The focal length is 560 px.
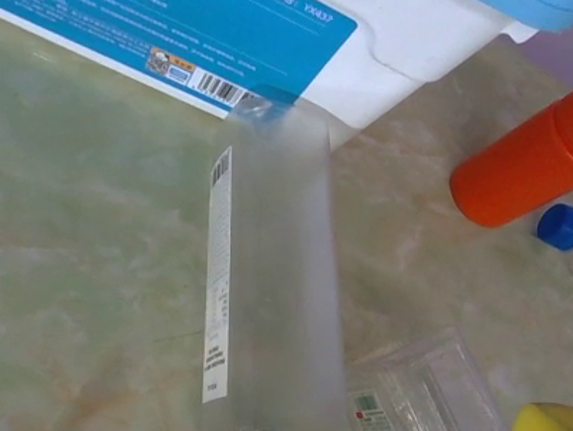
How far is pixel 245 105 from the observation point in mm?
303

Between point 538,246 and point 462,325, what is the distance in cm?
10.7

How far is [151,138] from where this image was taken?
0.320 meters

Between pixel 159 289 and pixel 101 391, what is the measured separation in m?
0.059

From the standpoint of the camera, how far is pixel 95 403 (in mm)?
250

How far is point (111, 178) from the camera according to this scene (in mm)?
299

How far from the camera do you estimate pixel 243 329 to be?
24.6 cm

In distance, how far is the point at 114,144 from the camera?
0.308m

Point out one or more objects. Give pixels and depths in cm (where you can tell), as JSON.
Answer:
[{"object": "frosted clear bottle", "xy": [275, 336]}, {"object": "orange bottle", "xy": [549, 152], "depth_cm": 34.7}]

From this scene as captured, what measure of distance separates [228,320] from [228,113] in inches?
5.36

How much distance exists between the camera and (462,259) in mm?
392

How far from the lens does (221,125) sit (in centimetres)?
31.3

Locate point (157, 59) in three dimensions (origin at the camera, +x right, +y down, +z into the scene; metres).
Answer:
(-0.071, -0.086, 0.301)

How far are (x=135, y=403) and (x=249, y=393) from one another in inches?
2.51

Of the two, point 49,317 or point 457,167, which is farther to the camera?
point 457,167

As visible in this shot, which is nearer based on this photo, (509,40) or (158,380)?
(158,380)

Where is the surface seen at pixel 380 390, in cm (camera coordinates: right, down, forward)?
(4.4, 8.3, 27.1)
